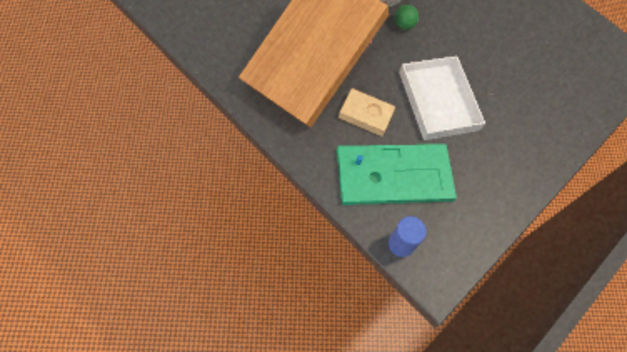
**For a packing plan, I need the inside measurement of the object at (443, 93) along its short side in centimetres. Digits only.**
9.6

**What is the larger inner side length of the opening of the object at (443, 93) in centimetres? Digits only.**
13.0

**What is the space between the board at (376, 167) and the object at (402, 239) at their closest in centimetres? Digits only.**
4.4

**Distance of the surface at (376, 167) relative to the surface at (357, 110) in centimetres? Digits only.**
10.0

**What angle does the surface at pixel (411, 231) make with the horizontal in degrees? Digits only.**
1

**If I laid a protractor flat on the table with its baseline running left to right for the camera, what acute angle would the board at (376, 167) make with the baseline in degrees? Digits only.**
4

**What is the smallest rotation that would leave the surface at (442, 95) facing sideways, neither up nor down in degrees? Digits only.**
90

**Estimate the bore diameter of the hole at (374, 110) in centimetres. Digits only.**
2.5

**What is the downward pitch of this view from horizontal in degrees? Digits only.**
65

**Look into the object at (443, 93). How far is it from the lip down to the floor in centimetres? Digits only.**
2.2

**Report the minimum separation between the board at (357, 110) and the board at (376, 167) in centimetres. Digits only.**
2.2

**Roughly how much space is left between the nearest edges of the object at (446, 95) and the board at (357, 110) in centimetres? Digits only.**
3.4

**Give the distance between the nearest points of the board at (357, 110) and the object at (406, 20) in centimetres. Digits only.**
15.9

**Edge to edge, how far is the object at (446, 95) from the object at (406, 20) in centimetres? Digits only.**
7.5

